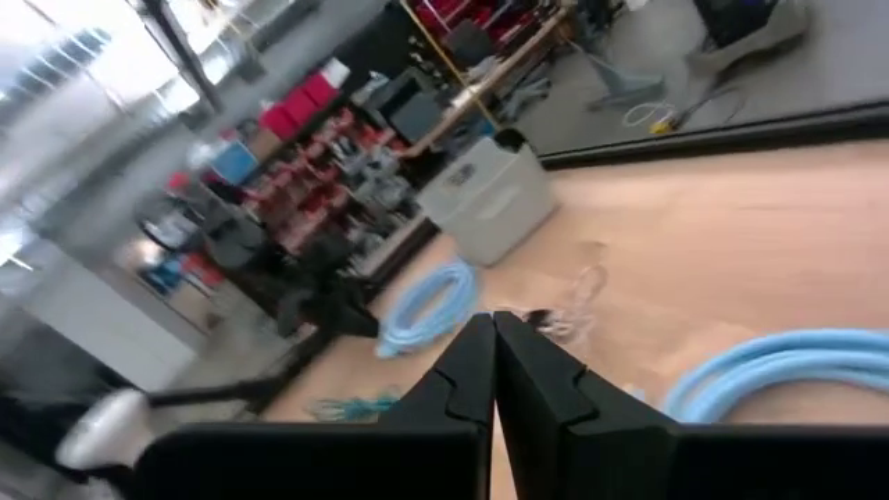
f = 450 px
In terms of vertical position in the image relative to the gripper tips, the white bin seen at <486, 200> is further up.
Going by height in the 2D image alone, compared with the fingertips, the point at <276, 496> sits lower.
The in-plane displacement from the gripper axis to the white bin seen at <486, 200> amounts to 0.033 metres to the right and 0.064 metres down.
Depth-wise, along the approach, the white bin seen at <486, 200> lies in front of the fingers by 0.383 metres.
